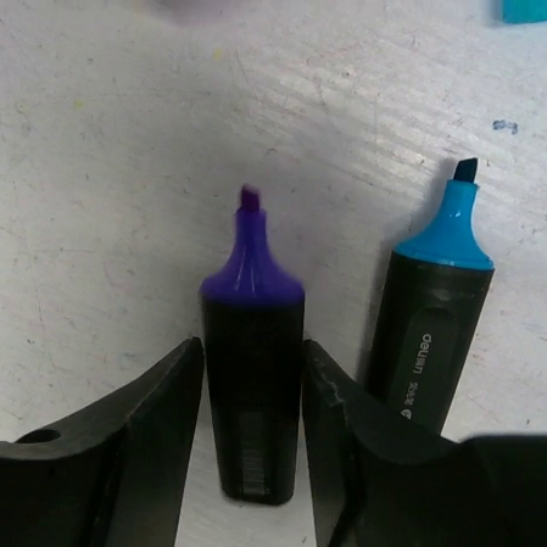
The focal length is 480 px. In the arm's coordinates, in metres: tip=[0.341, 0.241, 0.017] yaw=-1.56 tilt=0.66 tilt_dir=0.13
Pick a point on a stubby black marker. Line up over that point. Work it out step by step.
Stubby black marker: at (439, 274)
Going straight down, the gripper lands at: (250, 352)
Error right in the picture ≈ 0.051 m
Error up in the picture ≈ 0.028 m
Picture right, in the arm's axes = (cos(yaw), sin(yaw)) = (cos(-1.56), sin(-1.56)) = (0.011, -1.000)
Picture up, in the arm's axes = (-sin(yaw), cos(yaw)) = (1.000, 0.011)
Move = error right * picture right + error up * picture up = 0.051 * (0.011, -1.000) + 0.028 * (1.000, 0.011) = (0.029, -0.051) m
Target = tip + move = (0.341, 0.241) + (0.029, -0.051) = (0.370, 0.190) m
Distance to move = sqrt(0.029^2 + (-0.051)^2) = 0.059 m
Lined up already (within 0.02 m)? 0.059 >= 0.02, so no
